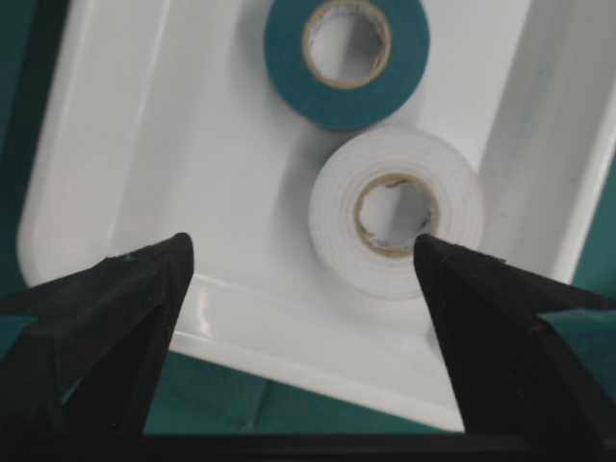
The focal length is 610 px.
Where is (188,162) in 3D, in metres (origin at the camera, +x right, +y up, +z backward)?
(-0.052, 0.030, -0.291)

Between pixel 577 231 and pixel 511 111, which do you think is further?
pixel 511 111

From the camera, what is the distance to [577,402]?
8.8 cm

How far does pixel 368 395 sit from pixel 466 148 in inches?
4.76

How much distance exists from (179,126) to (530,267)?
0.171 meters

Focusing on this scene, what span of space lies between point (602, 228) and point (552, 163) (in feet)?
0.157

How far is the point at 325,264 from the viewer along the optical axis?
29.3 cm

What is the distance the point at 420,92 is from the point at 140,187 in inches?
5.48

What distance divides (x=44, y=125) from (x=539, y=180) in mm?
213

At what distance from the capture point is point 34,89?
0.292 metres

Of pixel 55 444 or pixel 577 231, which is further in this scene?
pixel 577 231

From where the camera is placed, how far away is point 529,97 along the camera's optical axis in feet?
0.921

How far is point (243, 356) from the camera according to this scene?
10.04 inches

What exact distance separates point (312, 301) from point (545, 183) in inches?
4.67

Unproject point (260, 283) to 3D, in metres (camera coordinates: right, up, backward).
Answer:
(-0.018, -0.028, -0.295)

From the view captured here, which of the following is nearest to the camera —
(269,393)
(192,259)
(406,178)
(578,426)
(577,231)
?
(578,426)

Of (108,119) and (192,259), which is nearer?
(192,259)

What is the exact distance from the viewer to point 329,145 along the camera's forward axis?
11.31 inches

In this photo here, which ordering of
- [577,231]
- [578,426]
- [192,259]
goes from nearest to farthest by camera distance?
1. [578,426]
2. [192,259]
3. [577,231]

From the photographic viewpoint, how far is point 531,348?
9.5 cm

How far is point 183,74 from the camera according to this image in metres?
0.287

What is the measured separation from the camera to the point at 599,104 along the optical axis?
0.809 ft

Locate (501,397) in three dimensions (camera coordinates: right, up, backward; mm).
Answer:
(41, -35, -124)
